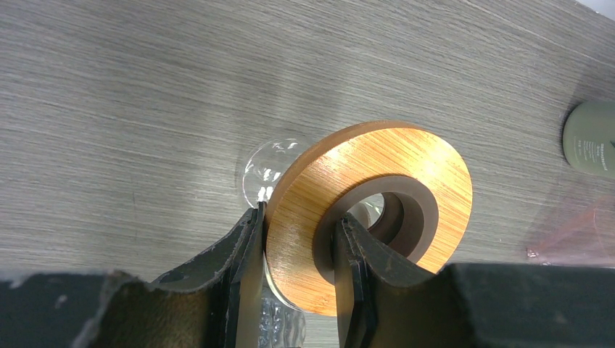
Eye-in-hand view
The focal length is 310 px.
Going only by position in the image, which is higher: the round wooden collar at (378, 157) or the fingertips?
The round wooden collar at (378, 157) is higher in the image.
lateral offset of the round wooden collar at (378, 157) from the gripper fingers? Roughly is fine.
Maybe 3 centimeters right.
